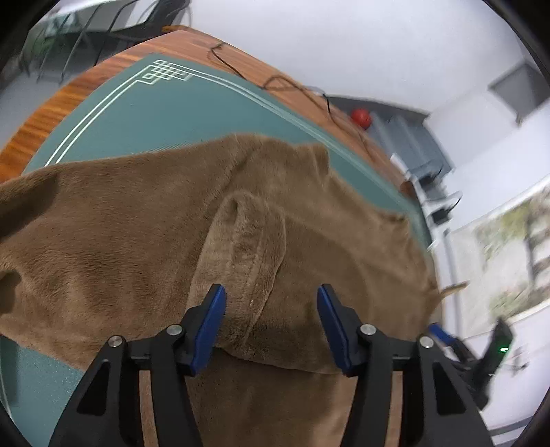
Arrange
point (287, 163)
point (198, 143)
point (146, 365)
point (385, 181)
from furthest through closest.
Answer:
point (385, 181), point (287, 163), point (198, 143), point (146, 365)

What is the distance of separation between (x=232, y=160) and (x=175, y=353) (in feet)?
0.526

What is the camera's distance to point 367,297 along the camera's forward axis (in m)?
0.204

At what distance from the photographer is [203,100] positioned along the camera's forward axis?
0.224 meters

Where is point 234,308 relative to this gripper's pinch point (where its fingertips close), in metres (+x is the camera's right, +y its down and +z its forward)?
(-0.023, 0.013, -0.002)

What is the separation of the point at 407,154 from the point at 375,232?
1542mm

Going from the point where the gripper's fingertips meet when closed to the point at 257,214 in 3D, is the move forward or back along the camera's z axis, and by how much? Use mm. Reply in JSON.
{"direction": "forward", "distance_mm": 28}

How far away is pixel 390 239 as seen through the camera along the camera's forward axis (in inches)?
11.97

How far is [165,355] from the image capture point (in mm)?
60

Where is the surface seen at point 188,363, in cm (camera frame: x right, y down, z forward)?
(-3.0, 4.7, 6.2)

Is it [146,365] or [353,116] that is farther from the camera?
[353,116]

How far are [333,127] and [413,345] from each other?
1.457 feet

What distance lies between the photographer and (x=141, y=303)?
110mm

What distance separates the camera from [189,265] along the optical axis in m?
0.137

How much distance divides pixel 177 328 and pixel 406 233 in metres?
0.374

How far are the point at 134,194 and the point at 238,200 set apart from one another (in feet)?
0.267

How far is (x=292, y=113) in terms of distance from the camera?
32.2 cm

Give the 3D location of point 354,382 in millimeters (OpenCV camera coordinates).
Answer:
(89, 159, 173)

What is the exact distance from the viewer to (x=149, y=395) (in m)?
0.085

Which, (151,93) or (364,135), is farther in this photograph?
(364,135)

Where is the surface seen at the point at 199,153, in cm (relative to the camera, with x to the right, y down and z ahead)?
(-6.3, -7.1, 16.7)

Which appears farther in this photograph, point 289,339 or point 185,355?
point 289,339

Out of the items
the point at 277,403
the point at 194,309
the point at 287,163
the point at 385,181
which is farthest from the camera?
the point at 385,181

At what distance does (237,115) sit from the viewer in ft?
0.804

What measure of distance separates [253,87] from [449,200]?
0.630 metres

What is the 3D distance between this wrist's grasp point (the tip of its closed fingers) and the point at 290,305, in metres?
0.040

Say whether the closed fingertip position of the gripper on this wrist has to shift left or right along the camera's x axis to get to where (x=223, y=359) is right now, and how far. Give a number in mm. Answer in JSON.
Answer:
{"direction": "left", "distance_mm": 33}
